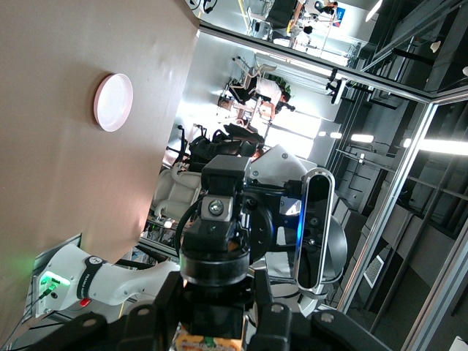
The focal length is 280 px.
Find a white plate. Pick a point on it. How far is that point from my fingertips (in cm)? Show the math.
Where the fingertips would meet: at (218, 285), depth ≈ 16.4 cm
White plate: at (114, 95), depth ≈ 84.8 cm
Ahead = object depth − fingertip depth = 84.8 − 16.4 = 68.4 cm
Right of the fingertips ≈ -35.7 cm
Down from the fingertips ≈ -31.3 cm
Distance = √(ahead² + right² + down²) = √(68.4² + (-35.7)² + (-31.3)²) = 83.3 cm
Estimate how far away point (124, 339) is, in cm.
9.2
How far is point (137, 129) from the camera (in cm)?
108.9
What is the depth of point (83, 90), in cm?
74.1
